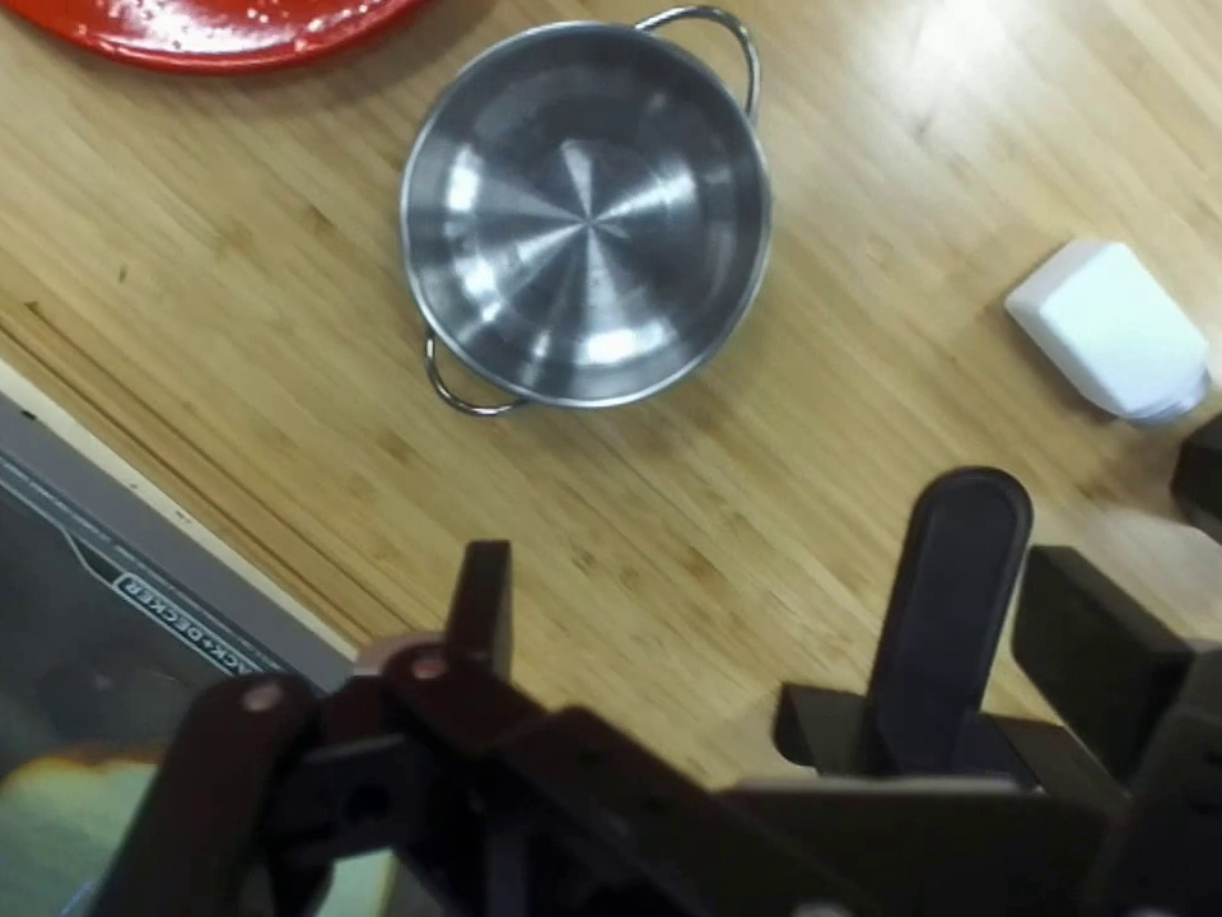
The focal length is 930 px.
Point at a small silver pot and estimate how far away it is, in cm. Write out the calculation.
Pixel: (583, 189)
Edge pixels: (402, 228), (770, 196)
Apparent size = √((770 - 402)² + (228 - 196)²) = 369 px
Actual size ≈ 11.7 cm
Depth = focal length × actual size / apparent size = 930 × 11.7 / 369 = 29.5 cm
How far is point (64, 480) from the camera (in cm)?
30.1
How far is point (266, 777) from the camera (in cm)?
9.4
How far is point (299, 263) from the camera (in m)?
0.36
